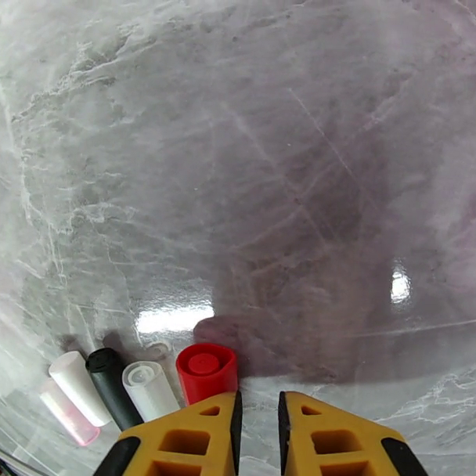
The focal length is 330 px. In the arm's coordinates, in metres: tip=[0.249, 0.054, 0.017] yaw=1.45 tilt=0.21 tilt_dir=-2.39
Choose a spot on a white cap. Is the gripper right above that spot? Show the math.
White cap: pixel (144, 379)
Where the gripper would land: (271, 379)
Offset right in the picture ~ -0.041 m
Offset up in the picture ~ 0.000 m
Picture right, in the arm's axes = (cos(yaw), sin(yaw)) = (cos(1.45), sin(1.45)) = (0.121, 0.993)
Picture up, in the arm's axes = (-sin(yaw), cos(yaw)) = (-0.993, 0.121)
Move = offset right * picture right + offset up * picture up = -0.041 * (0.121, 0.993) + 0.000 * (-0.993, 0.121) = (-0.005, -0.041) m
Goal = tip + move = (0.249, 0.054) + (-0.005, -0.041) = (0.244, 0.013) m
Length of the move = sqrt((-0.005)**2 + (-0.041)**2) = 0.041 m
Lined up (within 0.02 m)? 0.041 >= 0.02, so no
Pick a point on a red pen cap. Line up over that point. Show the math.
Red pen cap: pixel (205, 366)
Where the gripper would land: (271, 379)
Offset right in the picture ~ -0.019 m
Offset up in the picture ~ 0.012 m
Picture right, in the arm's axes = (cos(yaw), sin(yaw)) = (cos(1.45), sin(1.45)) = (0.121, 0.993)
Picture up, in the arm's axes = (-sin(yaw), cos(yaw)) = (-0.993, 0.121)
Move = offset right * picture right + offset up * picture up = -0.019 * (0.121, 0.993) + 0.012 * (-0.993, 0.121) = (-0.014, -0.017) m
Goal = tip + move = (0.249, 0.054) + (-0.014, -0.017) = (0.235, 0.037) m
Length of the move = sqrt((-0.014)**2 + (-0.017)**2) = 0.022 m
Lined up before moving (within 0.02 m)? 0.022 >= 0.02, so no
